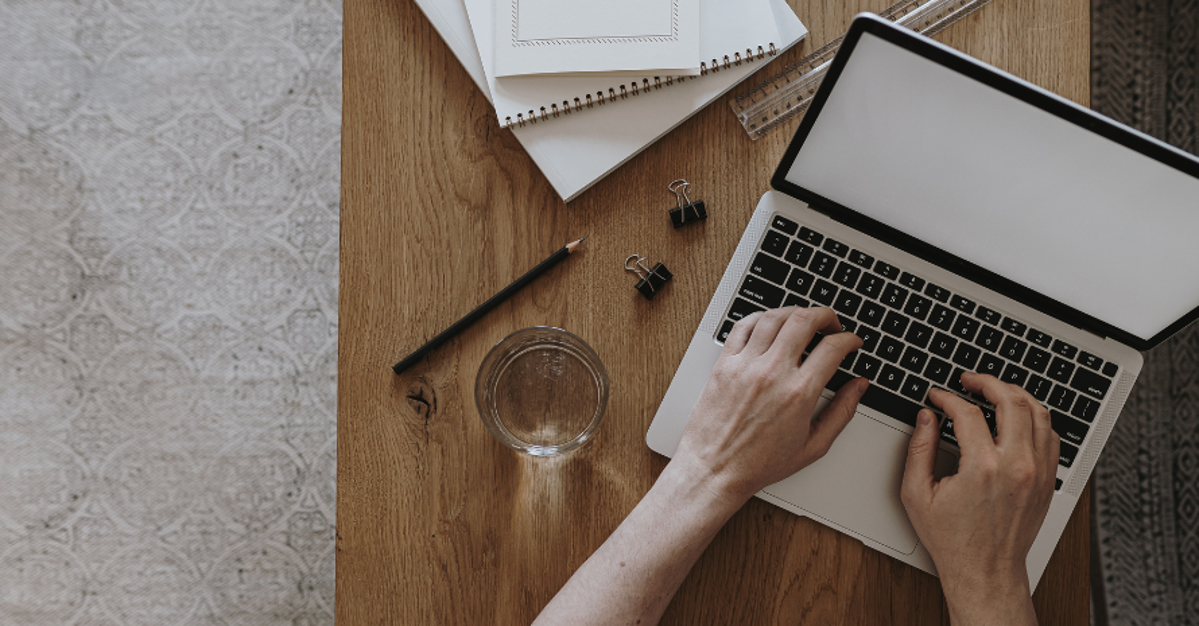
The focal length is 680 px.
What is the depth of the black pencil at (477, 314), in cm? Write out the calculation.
Edges: (394, 372), (585, 238)
True span across the view ≈ 26.0 cm
Span in pixels = √((585 − 394)² + (372 − 238)²) = 233 px
Distance from the camera = focal length × true span ÷ span in pixels = 680 × 26.0 ÷ 233 = 75.9 cm
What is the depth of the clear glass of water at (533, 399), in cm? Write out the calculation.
Edges: (474, 390), (609, 390)
True span across the view ≈ 15.0 cm
Span in pixels = 609 − 474 = 135 px
Distance from the camera = focal length × true span ÷ span in pixels = 680 × 15.0 ÷ 135 = 75.6 cm
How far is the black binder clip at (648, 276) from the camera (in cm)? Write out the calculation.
Edges: (627, 257), (660, 289)
True span across the view ≈ 5.1 cm
Span in pixels = √((660 − 627)² + (289 − 257)²) = 46 px
Distance from the camera = focal length × true span ÷ span in pixels = 680 × 5.1 ÷ 46 = 75.4 cm
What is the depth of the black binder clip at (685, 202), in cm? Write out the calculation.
Edges: (680, 178), (680, 227)
True span across the view ≈ 5.4 cm
Span in pixels = 227 − 178 = 49 px
Distance from the camera = focal length × true span ÷ span in pixels = 680 × 5.4 ÷ 49 = 74.9 cm
